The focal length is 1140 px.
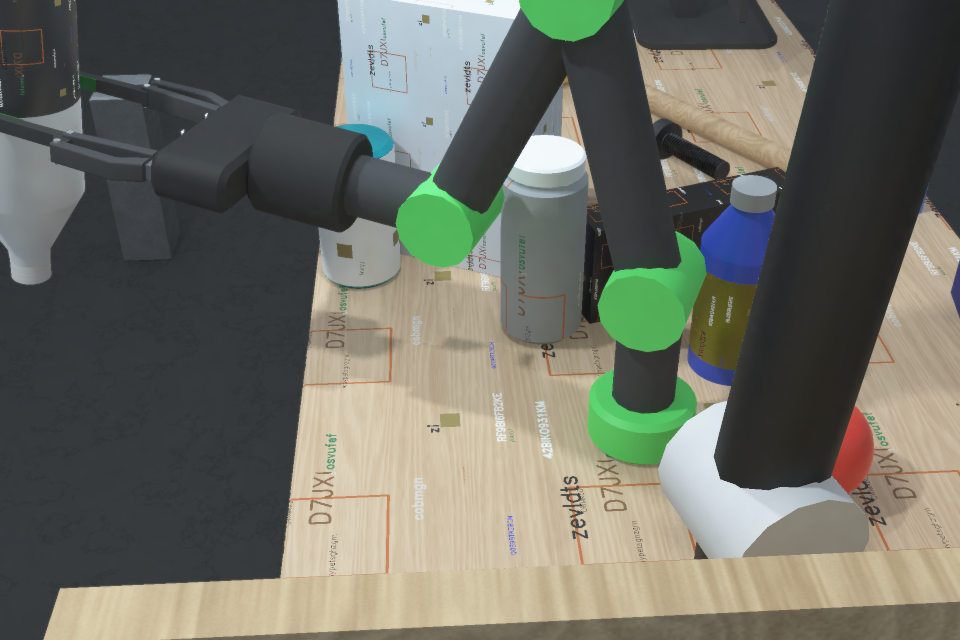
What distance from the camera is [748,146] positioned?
1119mm

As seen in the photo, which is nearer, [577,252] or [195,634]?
[195,634]

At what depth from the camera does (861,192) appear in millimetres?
399

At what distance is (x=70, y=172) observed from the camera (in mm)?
851

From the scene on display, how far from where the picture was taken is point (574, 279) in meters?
0.852

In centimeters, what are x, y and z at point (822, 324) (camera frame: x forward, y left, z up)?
(42.9, -12.9, -0.2)

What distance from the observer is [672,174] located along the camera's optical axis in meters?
1.110

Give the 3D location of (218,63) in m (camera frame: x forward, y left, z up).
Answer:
(3.099, 0.710, 0.696)

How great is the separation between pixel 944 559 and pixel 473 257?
657 millimetres

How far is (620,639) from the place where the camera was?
0.318 m

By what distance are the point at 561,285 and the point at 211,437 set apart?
3.661 ft

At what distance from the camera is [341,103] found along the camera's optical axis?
125.2cm

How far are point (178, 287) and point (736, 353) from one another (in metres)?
1.568

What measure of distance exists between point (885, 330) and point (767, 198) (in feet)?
0.651

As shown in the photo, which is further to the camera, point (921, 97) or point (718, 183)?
point (718, 183)

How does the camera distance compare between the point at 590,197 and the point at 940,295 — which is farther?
the point at 590,197

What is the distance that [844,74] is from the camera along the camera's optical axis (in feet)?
1.265
